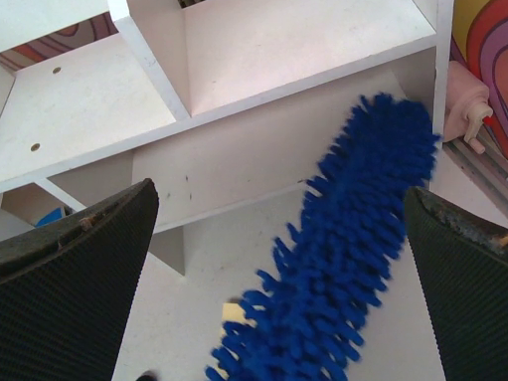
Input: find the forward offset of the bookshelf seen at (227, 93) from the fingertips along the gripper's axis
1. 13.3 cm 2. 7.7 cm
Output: 1. 13.3 cm
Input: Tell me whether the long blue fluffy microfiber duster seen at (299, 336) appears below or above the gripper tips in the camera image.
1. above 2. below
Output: 2. below
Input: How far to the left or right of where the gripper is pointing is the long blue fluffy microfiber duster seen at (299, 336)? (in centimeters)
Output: right by 1.2 cm
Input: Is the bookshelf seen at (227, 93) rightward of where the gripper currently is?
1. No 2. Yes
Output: 1. No
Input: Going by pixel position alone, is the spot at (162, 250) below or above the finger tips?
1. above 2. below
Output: 2. below
